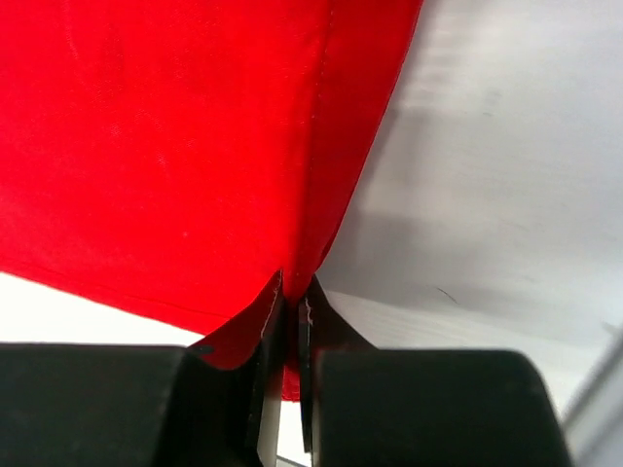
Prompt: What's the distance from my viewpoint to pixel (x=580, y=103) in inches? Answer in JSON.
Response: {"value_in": 3.3}

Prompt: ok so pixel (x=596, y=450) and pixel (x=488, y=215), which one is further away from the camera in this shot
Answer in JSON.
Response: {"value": "pixel (x=596, y=450)"}

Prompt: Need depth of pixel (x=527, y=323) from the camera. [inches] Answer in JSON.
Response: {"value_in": 5.0}

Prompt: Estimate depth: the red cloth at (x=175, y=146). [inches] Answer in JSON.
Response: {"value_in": 5.0}

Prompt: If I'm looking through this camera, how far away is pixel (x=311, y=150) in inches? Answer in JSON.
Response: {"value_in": 4.4}

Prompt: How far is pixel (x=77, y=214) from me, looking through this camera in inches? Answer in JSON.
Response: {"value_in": 6.6}

